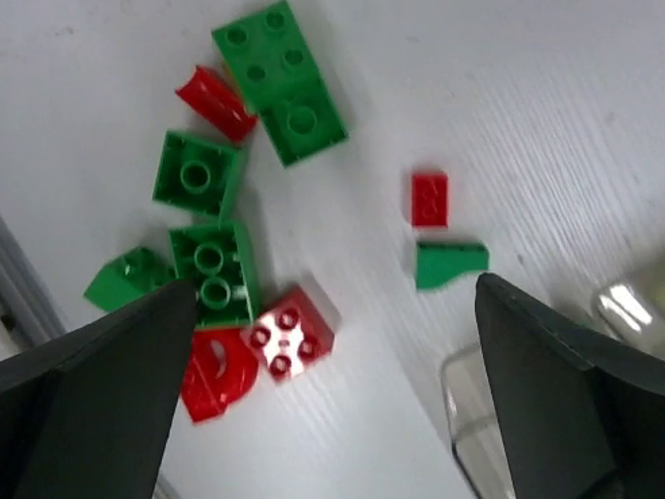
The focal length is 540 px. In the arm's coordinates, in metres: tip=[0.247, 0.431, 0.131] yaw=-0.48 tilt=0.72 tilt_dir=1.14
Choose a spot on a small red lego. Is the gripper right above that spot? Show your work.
Small red lego: at (211, 97)
Where the gripper would land: (352, 227)
Offset right in the image ~ -0.059 m
Offset up in the image ~ 0.059 m
Image right, in the arm's axes = (cos(yaw), sin(yaw)) = (cos(-0.48), sin(-0.48)) = (0.887, -0.462)
Image up, in the arm's axes = (-sin(yaw), cos(yaw)) = (0.462, 0.887)
Move = offset right * image right + offset up * image up = -0.059 * (0.887, -0.462) + 0.059 * (0.462, 0.887) = (-0.025, 0.080) m
Target = tip + move = (0.247, 0.431) + (-0.025, 0.080) = (0.222, 0.511) m
Length of the move = sqrt((-0.025)**2 + 0.080**2) = 0.084 m
Lined up (within 0.02 m)? 0.084 >= 0.02, so no
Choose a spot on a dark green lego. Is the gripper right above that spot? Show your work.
Dark green lego: at (136, 273)
Where the gripper would land: (352, 227)
Offset right in the image ~ -0.095 m
Offset up in the image ~ -0.017 m
Image right, in the arm's axes = (cos(yaw), sin(yaw)) = (cos(-0.48), sin(-0.48)) = (0.887, -0.462)
Image up, in the arm's axes = (-sin(yaw), cos(yaw)) = (0.462, 0.887)
Move = offset right * image right + offset up * image up = -0.095 * (0.887, -0.462) + (-0.017) * (0.462, 0.887) = (-0.092, 0.029) m
Target = tip + move = (0.247, 0.431) + (-0.092, 0.029) = (0.155, 0.460) m
Length of the move = sqrt((-0.092)**2 + 0.029**2) = 0.096 m
Lined up (within 0.02 m)? 0.096 >= 0.02, so no
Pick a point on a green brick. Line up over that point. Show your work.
Green brick: at (211, 252)
Where the gripper would land: (352, 227)
Offset right in the image ~ -0.063 m
Offset up in the image ~ -0.009 m
Image right, in the arm's axes = (cos(yaw), sin(yaw)) = (cos(-0.48), sin(-0.48)) = (0.887, -0.462)
Image up, in the arm's axes = (-sin(yaw), cos(yaw)) = (0.462, 0.887)
Move = offset right * image right + offset up * image up = -0.063 * (0.887, -0.462) + (-0.009) * (0.462, 0.887) = (-0.060, 0.021) m
Target = tip + move = (0.247, 0.431) + (-0.060, 0.021) = (0.187, 0.452) m
Length of the move = sqrt((-0.060)**2 + 0.021**2) = 0.064 m
Lined up before moving (within 0.02 m)? 0.064 >= 0.02, so no
